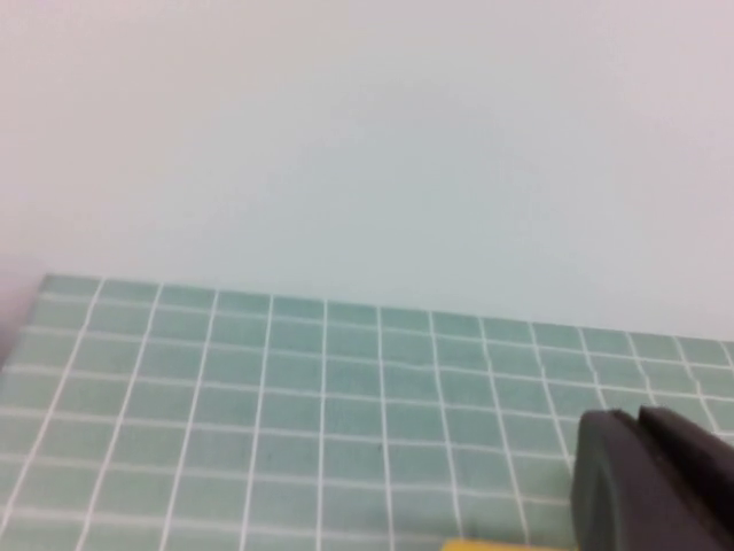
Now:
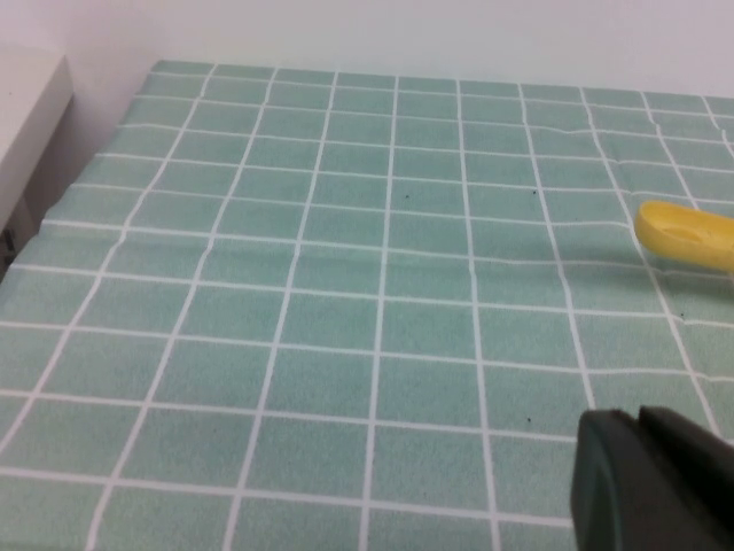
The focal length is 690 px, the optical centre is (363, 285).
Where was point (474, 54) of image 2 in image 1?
[340, 283]
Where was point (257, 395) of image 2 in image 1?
out of view
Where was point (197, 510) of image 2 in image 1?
out of view
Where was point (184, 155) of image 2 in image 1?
[66, 410]
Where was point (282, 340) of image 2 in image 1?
out of view
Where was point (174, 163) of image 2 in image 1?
[57, 421]
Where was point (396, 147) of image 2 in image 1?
[265, 391]
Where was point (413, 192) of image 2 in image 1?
[276, 450]
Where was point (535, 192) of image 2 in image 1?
[380, 446]
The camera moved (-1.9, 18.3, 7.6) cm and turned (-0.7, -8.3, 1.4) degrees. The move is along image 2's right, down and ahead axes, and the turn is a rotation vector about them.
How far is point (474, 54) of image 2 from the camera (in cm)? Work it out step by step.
In image 1: (340, 283)
Lens distortion: small
Without the rotation = (340, 283) rotated by (0.7, 8.3, -1.4) degrees = (440, 274)
Disparity in y = 274 - 54 = 220 px
Pixels from centre = 274 - 285 = -11 px
Depth = (focal length * move down - pixels from centre * move ahead) / disparity = (690 * 18.3 - (-11) * 7.6) / 220 = (12627 - (-83.6)) / 220 = 12710.6 / 220 = 57.8 cm
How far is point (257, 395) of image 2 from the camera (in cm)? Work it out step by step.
In image 1: out of view, so can't triangulate
Depth ≈ 32.1 cm
